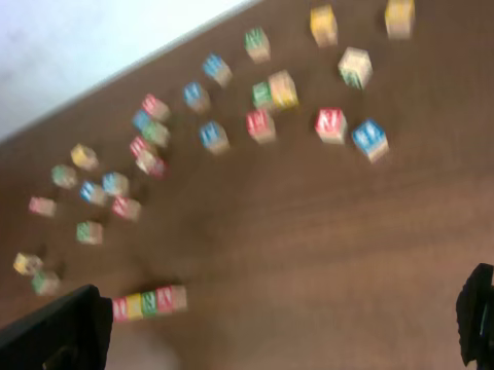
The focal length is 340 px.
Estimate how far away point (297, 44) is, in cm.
53.2
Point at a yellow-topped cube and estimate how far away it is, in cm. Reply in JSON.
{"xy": [397, 20], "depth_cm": 43.7}
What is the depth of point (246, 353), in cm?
43.9
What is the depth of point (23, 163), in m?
0.815
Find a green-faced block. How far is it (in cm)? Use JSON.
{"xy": [148, 296], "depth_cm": 49.8}
